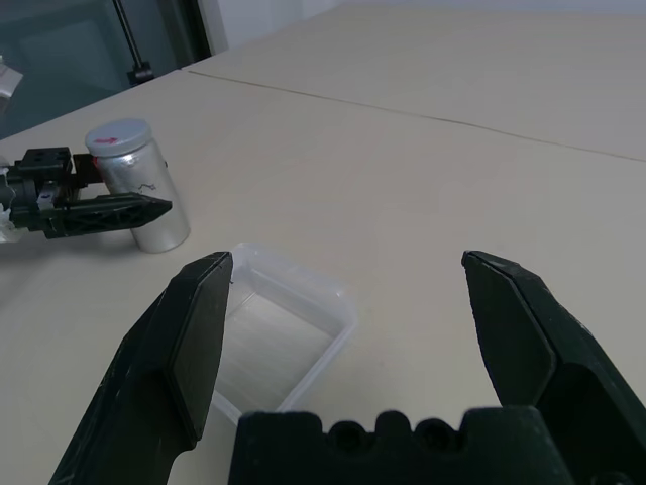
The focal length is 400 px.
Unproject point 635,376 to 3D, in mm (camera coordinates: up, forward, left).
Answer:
(-82, 242, -197)

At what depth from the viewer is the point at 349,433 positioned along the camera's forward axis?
0.064 m

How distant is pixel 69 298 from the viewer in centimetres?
35.1

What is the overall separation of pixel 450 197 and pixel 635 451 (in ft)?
1.196

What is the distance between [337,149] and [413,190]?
137 mm

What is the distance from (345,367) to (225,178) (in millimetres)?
304

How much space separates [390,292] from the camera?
0.316m

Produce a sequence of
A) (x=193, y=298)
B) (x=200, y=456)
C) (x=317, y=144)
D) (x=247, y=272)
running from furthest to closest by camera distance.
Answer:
1. (x=317, y=144)
2. (x=247, y=272)
3. (x=200, y=456)
4. (x=193, y=298)

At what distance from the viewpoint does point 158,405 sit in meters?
0.080

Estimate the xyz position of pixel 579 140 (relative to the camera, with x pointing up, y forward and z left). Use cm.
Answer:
(12.2, 47.2, -31.7)

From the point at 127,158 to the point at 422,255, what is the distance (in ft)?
0.884

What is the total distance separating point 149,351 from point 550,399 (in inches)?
3.19

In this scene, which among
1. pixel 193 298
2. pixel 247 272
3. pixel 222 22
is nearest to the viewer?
pixel 193 298

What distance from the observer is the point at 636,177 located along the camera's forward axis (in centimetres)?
40.4

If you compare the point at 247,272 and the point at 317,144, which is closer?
the point at 247,272

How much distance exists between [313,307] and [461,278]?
0.404 ft

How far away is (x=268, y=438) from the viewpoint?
60 mm

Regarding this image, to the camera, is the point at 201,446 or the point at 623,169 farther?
the point at 623,169

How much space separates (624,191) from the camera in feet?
1.274

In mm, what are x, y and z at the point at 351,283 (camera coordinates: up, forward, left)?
(-34, 327, -30)

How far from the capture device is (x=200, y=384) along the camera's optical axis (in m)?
0.093

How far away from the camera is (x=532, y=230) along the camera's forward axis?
1.170 feet

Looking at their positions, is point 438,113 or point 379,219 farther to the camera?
point 438,113
